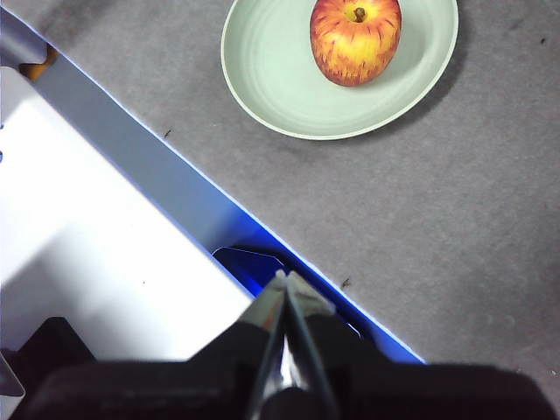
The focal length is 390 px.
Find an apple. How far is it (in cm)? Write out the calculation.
Pixel: (356, 39)
Endpoints: (311, 43), (398, 43)
Size in pixels = 398 - 311 = 87 px
Actual size ~ 6.6 cm
Distance from the camera = focal length * actual size / size in pixels = 390 * 6.6 / 87 = 29.6 cm
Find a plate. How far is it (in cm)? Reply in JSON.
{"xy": [272, 79], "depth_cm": 36.9}
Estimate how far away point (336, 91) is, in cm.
35.0
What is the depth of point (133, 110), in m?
0.400
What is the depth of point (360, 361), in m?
0.079
